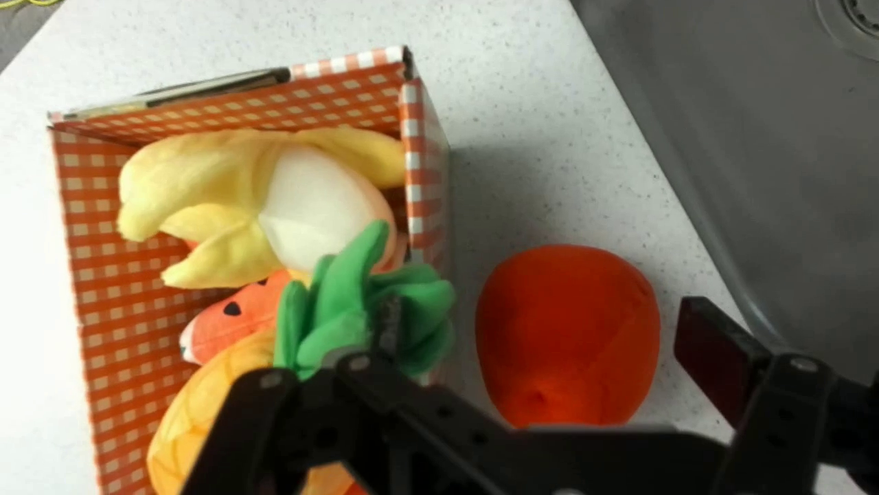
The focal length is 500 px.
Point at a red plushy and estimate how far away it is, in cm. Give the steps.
Position in the image: (566, 337)
Opposite edges: (475, 338), (660, 333)
Size in pixels = sqrt((660 - 475)^2 + (338 - 333)^2) = 185 px
Actual size: about 7.2 cm
Depth = focal length * actual size / size in pixels = 500 * 7.2 / 185 = 19.5 cm
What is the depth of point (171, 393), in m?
0.268
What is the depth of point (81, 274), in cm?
23.2
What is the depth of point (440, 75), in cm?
25.9
